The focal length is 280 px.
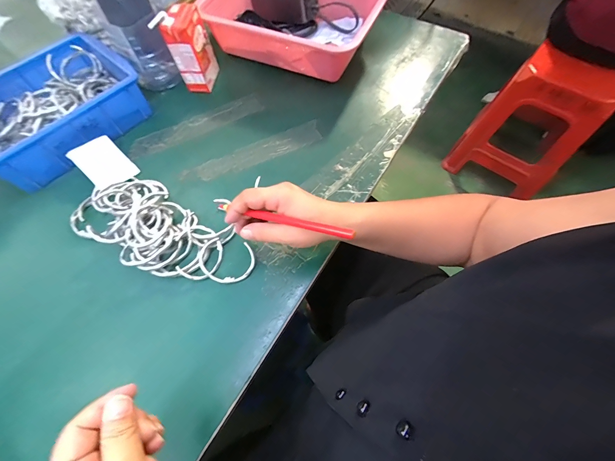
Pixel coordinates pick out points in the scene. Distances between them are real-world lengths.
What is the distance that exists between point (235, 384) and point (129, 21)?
54.9 cm

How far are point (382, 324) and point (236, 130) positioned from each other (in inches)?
14.29

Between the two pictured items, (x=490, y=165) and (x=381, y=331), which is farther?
(x=490, y=165)

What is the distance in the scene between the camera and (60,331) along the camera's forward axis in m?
0.335

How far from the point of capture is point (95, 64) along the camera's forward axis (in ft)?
1.557

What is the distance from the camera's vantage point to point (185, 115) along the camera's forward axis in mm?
478

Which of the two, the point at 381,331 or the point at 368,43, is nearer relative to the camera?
the point at 381,331

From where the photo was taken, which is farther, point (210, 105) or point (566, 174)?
point (566, 174)

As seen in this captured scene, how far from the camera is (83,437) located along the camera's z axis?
19.1 centimetres

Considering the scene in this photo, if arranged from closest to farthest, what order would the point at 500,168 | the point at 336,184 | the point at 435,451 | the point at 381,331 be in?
the point at 435,451
the point at 381,331
the point at 336,184
the point at 500,168

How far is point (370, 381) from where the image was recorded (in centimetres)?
23.5

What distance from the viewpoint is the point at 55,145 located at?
1.307 ft

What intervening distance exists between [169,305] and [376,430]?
0.265m

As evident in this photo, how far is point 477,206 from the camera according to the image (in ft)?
1.101

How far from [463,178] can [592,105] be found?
47.1cm

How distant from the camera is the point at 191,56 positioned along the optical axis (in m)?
0.441

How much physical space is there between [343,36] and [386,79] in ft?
0.376

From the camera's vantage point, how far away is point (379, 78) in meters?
0.505

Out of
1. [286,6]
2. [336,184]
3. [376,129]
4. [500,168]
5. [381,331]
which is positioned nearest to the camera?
[381,331]

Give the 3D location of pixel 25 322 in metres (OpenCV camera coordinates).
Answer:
(-0.344, 0.113, 0.341)

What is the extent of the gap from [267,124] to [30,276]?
0.394 meters

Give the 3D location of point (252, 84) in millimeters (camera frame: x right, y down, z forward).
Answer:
(-101, -265, 507)

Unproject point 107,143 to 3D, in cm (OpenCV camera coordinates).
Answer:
(-30.1, -13.2, 42.1)
